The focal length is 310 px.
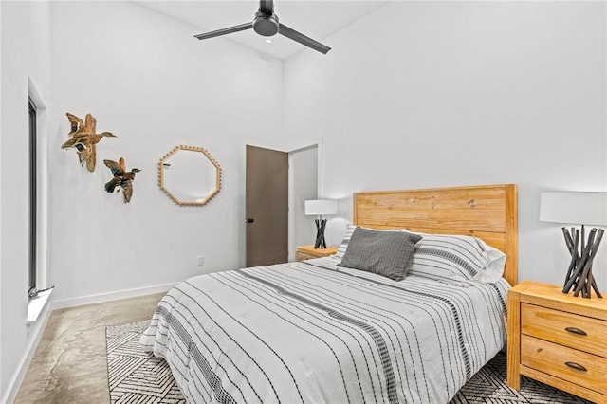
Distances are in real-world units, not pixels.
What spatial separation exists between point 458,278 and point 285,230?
305 centimetres

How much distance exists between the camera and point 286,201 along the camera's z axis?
192 inches

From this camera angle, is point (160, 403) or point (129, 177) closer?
point (160, 403)

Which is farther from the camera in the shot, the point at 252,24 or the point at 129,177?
the point at 129,177

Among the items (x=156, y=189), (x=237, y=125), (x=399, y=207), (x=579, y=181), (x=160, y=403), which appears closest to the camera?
(x=160, y=403)

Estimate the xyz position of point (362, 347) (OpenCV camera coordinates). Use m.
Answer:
(0.24, 0.59, 1.25)

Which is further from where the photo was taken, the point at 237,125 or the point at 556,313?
the point at 237,125

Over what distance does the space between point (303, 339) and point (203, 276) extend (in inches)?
50.1

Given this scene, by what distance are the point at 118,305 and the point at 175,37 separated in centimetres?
336

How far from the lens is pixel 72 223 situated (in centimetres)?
331

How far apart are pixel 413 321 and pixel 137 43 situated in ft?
13.9

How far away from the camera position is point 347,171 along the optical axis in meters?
3.83

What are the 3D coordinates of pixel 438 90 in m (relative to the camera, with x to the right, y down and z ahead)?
(1.29, -1.07, 2.94)

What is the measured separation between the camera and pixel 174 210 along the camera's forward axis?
3.98 metres

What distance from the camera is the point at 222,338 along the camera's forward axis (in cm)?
136

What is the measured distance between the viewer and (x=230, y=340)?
1.31 metres

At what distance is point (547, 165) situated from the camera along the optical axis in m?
2.25

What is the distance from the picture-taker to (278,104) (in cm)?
498

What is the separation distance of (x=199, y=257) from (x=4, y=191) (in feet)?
8.72

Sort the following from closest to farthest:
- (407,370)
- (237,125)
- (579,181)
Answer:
1. (407,370)
2. (579,181)
3. (237,125)

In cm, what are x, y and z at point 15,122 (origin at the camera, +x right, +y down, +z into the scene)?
(-176, -49, 188)

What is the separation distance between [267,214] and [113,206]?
198 centimetres

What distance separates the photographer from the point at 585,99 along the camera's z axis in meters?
2.11
